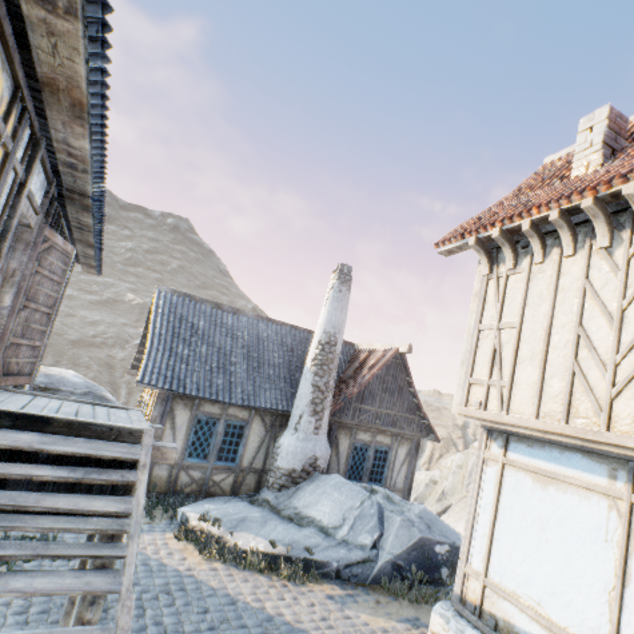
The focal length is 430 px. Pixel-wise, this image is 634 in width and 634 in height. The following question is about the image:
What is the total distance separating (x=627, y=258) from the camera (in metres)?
4.77

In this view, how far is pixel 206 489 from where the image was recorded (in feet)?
42.0

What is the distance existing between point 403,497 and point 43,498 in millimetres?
13357

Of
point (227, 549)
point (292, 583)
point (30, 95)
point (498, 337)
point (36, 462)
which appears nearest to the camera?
point (30, 95)

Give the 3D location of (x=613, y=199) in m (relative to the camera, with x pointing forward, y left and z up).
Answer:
(4.97, -3.66, 1.44)

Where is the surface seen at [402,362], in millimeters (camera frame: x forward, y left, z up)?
(15039, -3118, -1653)

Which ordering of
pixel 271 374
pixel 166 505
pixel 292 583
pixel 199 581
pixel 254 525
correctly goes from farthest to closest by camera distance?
1. pixel 271 374
2. pixel 166 505
3. pixel 254 525
4. pixel 292 583
5. pixel 199 581

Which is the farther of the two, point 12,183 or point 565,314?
point 565,314

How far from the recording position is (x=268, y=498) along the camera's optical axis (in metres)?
12.3

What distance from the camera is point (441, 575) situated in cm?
972

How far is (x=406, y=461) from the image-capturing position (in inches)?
598

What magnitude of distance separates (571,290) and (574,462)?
2297 millimetres

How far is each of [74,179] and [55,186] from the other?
843mm

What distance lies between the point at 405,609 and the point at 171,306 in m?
10.8

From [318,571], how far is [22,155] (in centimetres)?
900

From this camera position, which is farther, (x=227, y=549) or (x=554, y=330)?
(x=227, y=549)

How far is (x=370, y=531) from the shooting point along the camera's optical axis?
10.1 metres

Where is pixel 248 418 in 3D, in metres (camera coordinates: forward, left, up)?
(13.49, 2.05, -3.19)

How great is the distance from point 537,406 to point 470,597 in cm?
331

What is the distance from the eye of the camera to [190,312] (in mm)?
14530

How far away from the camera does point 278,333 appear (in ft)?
52.2

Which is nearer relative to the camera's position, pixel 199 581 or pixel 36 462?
pixel 36 462

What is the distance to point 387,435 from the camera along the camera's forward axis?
1490 cm
